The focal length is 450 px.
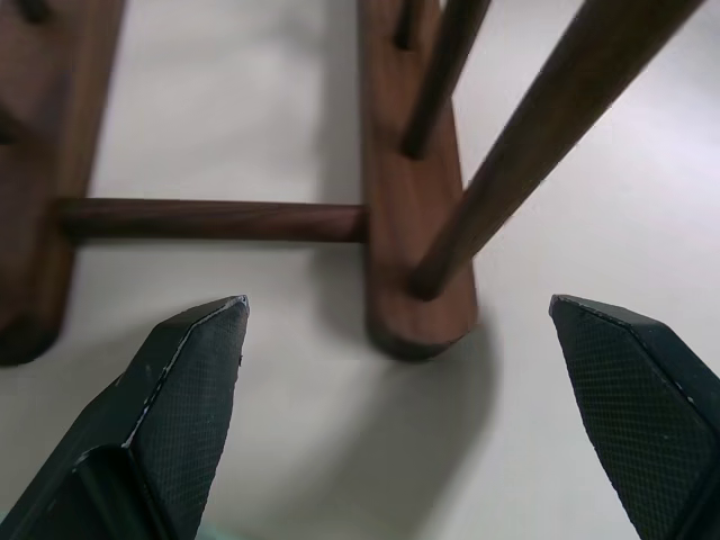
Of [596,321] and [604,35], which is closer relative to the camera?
[604,35]

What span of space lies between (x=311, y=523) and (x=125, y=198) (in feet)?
0.294

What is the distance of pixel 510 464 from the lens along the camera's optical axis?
10.3 cm

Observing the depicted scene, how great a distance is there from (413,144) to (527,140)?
2.27 inches

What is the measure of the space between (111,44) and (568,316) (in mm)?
151

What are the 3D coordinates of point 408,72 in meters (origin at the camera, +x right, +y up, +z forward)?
(0.015, 0.060, 0.132)

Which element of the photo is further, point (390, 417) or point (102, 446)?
point (390, 417)

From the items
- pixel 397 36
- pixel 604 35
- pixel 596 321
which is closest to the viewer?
pixel 604 35

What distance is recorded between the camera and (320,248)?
11.8 cm

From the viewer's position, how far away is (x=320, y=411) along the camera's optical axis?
10.2 centimetres

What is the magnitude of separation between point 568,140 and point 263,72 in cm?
10.9

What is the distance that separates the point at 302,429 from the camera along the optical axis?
0.100m

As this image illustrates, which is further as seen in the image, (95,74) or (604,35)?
(95,74)

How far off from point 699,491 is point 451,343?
5.2cm

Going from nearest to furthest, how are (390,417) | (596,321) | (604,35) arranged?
(604,35) < (596,321) < (390,417)

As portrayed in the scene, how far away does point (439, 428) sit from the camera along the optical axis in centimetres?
10.5

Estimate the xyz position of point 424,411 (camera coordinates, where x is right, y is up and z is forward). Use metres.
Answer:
(0.015, -0.033, 0.106)

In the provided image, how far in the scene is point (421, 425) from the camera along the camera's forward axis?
0.104m

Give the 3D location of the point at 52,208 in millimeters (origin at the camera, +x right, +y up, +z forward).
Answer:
(-74, 15, 105)

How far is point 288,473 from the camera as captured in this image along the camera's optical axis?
0.314 feet

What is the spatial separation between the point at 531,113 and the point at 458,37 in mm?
44

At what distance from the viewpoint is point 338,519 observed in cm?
9.4

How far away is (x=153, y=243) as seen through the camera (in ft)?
0.366
